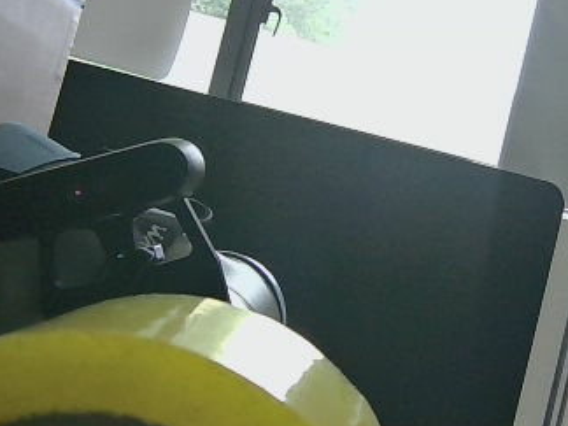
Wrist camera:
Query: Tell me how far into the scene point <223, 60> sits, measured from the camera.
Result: Roughly 109.7 in from the viewpoint.
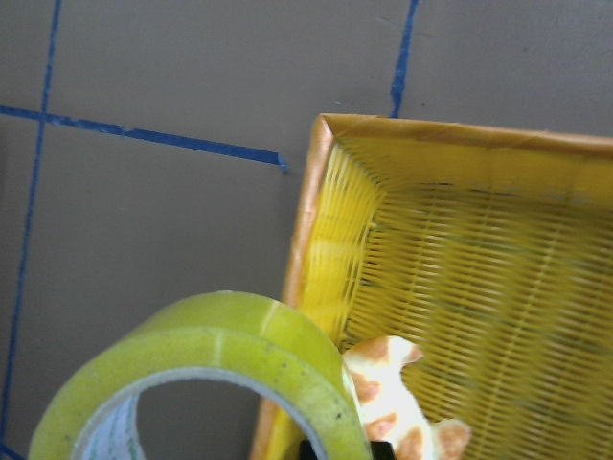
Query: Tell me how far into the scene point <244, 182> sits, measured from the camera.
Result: Roughly 15.3 in from the viewpoint.
